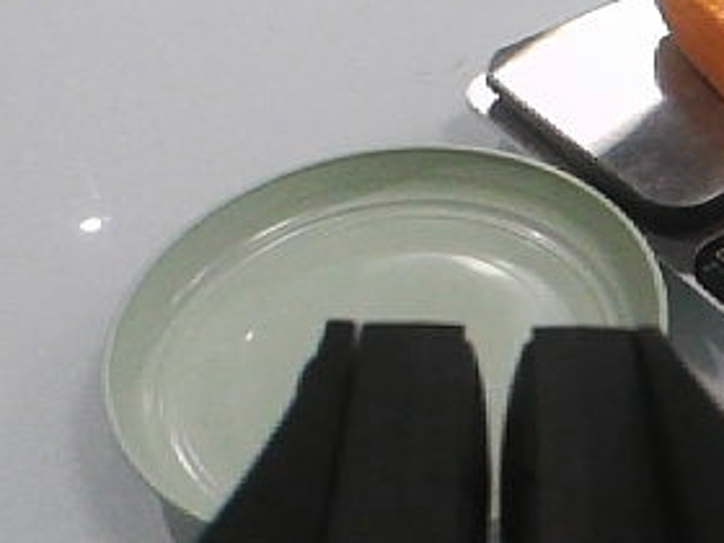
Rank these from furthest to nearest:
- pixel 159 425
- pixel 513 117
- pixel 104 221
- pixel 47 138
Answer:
pixel 47 138, pixel 104 221, pixel 513 117, pixel 159 425

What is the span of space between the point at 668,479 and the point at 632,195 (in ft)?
1.289

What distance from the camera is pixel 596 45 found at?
0.549 metres

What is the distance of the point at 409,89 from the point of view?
0.613 metres

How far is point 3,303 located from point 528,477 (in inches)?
18.39

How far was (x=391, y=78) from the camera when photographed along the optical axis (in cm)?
62.3

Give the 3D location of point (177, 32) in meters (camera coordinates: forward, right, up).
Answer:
(0.686, -0.099, 0.129)

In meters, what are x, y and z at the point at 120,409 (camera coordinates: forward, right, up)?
(0.441, -0.079, -0.045)

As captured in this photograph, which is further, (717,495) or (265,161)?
(265,161)

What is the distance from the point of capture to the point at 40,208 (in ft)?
1.912

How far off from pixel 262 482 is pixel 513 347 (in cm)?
37.8

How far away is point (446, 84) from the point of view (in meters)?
0.613

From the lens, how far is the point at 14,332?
20.53 inches

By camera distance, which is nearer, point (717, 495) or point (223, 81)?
point (717, 495)

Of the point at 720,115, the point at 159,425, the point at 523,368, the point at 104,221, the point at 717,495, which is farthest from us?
the point at 104,221

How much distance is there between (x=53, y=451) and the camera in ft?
1.542

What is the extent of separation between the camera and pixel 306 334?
1.588 feet

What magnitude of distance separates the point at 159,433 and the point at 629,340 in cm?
34.8

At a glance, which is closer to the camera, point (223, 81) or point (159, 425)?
point (159, 425)

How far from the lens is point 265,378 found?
18.44 inches

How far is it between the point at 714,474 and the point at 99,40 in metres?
0.639

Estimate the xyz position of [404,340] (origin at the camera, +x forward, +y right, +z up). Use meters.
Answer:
(0.111, 0.004, -0.006)

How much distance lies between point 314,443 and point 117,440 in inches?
13.30
